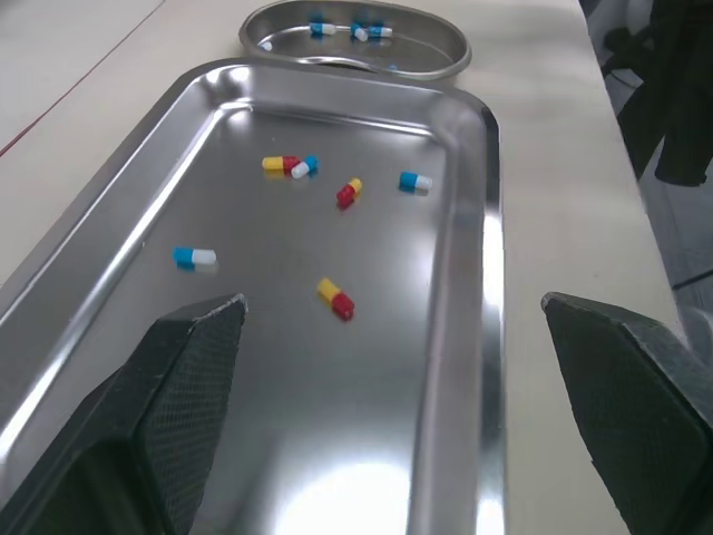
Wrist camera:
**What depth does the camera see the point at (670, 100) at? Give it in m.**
I'd say 0.828m.

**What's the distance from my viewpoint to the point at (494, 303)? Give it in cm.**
About 18.4cm from the camera.

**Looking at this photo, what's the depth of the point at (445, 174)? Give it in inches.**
The camera is 10.5in from the point at (445, 174).

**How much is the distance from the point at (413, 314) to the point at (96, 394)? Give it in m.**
Somewhere around 0.158m.

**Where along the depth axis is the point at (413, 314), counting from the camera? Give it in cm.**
Its depth is about 20.7cm.

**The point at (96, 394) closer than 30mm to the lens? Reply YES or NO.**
NO.

